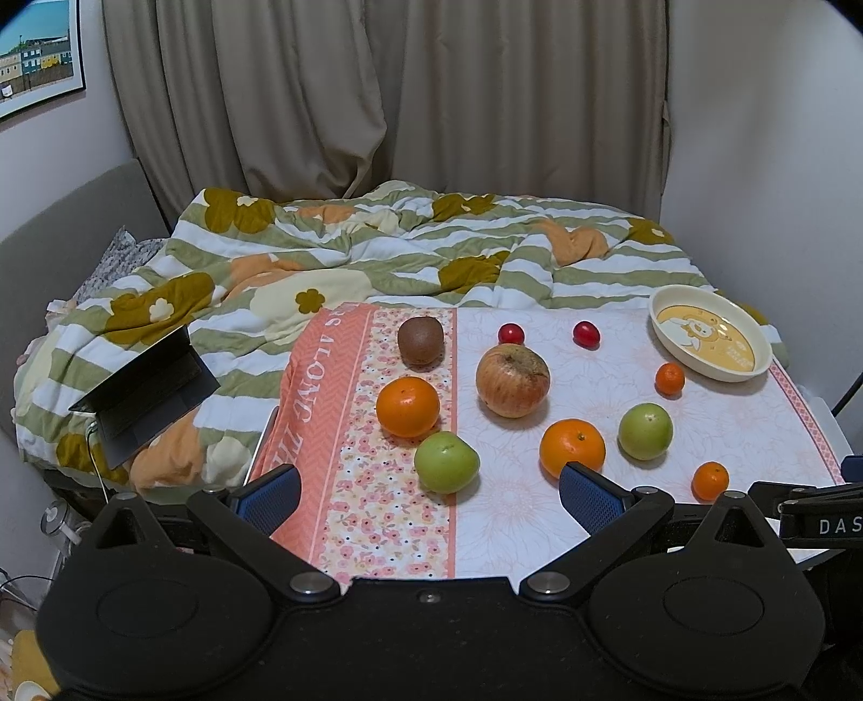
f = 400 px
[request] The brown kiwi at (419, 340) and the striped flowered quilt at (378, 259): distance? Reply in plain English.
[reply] Straight-line distance, the brown kiwi to the striped flowered quilt: 0.672 m.
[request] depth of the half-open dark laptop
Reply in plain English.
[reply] The estimated depth of the half-open dark laptop from the camera is 0.704 m.
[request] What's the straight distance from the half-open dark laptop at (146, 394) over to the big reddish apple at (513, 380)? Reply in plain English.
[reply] The distance of the half-open dark laptop from the big reddish apple is about 0.765 m.
